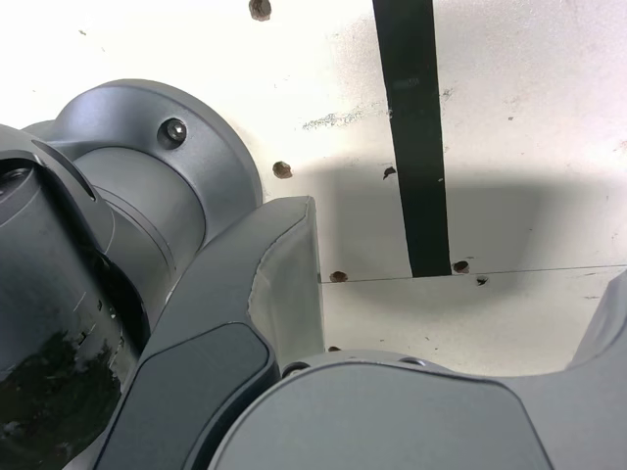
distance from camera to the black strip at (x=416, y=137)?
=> 16.0 centimetres.
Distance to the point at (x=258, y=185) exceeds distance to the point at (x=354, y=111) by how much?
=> 2.6 centimetres.
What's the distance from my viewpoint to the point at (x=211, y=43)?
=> 15.2 centimetres.
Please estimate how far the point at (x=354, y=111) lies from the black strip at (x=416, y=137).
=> 2.9 centimetres.
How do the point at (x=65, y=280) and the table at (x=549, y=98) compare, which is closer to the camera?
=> The point at (x=65, y=280).
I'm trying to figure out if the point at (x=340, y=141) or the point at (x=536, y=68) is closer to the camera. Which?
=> The point at (x=536, y=68).
